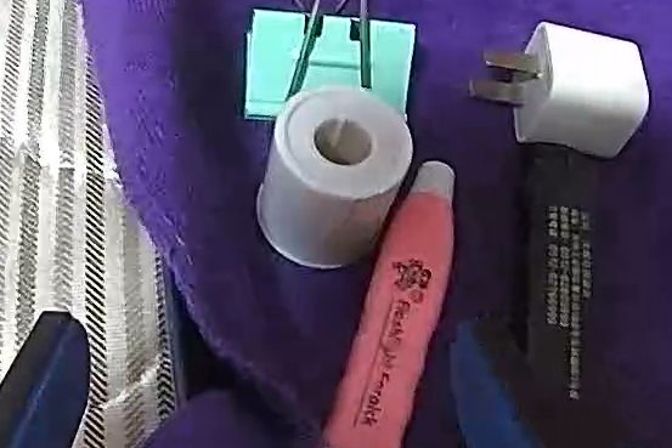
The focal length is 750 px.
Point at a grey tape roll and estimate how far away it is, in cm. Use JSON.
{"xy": [338, 175], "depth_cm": 14.7}
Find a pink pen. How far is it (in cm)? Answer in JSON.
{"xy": [387, 345], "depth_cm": 14.4}
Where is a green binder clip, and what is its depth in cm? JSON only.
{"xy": [332, 60], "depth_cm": 18.3}
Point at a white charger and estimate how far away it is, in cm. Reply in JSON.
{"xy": [581, 90], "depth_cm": 17.4}
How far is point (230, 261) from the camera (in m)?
0.139
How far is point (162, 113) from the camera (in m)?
0.149
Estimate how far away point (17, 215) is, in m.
0.171
